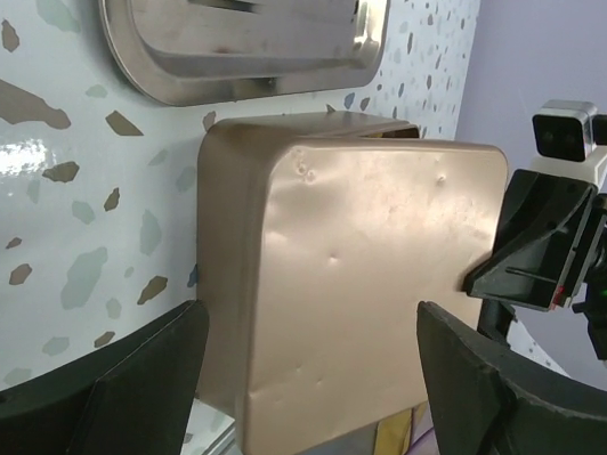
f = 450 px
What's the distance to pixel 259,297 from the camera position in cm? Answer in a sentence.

From the viewpoint of this photo, pixel 259,297 is 21.2 cm away.

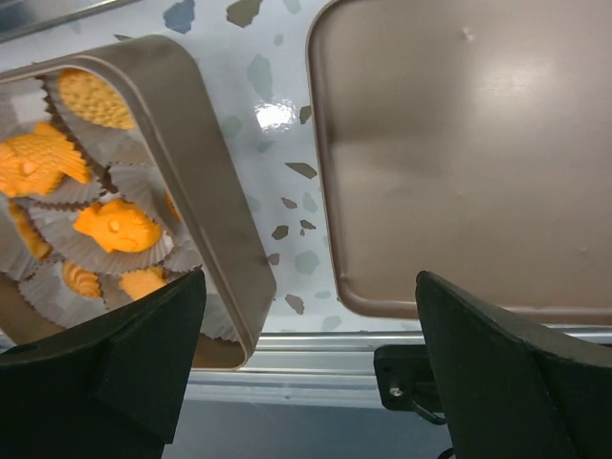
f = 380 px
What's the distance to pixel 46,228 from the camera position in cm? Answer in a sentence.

From the viewpoint of this photo, pixel 46,228 is 24.4 cm away.

